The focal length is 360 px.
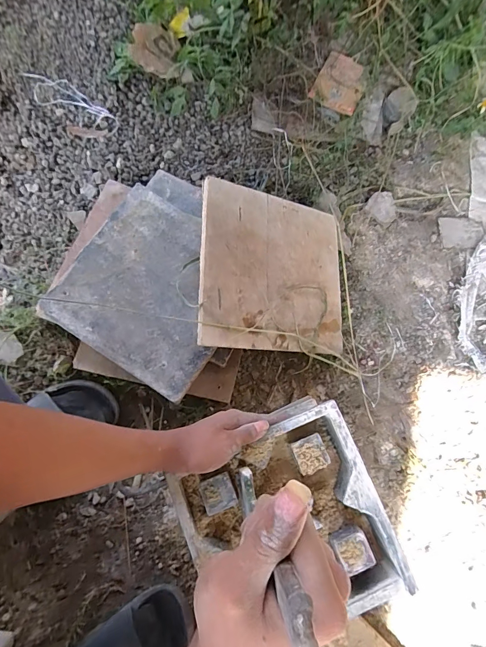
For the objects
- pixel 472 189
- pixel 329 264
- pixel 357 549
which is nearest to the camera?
pixel 357 549

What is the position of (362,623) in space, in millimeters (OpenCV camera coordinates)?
(167, 419, 496)

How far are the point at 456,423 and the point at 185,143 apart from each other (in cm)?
67.8

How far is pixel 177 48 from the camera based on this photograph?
658 millimetres

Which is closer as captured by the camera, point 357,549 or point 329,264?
point 357,549

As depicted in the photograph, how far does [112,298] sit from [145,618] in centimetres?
43.6

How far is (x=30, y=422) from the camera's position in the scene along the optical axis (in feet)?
0.862

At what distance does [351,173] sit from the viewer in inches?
25.60

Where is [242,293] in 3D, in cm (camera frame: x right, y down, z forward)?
(-0.1, -4.3, 50.6)

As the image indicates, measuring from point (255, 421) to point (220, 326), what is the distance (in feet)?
0.437

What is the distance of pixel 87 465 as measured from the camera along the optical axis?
297mm

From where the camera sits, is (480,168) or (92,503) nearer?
(92,503)

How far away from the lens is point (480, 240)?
25.04 inches

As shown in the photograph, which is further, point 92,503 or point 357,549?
point 92,503

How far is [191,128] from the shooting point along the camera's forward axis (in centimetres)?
65.7

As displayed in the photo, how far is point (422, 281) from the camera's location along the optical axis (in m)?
0.629

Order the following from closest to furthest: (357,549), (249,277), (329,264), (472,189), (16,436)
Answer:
1. (16,436)
2. (357,549)
3. (249,277)
4. (329,264)
5. (472,189)

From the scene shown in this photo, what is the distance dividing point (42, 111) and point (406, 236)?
688 mm

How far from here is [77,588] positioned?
0.509 metres

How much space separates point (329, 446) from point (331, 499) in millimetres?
65

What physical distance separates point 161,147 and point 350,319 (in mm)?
460

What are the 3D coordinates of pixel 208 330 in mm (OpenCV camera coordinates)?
(-46, 9, 474)

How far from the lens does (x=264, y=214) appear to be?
54.2 cm
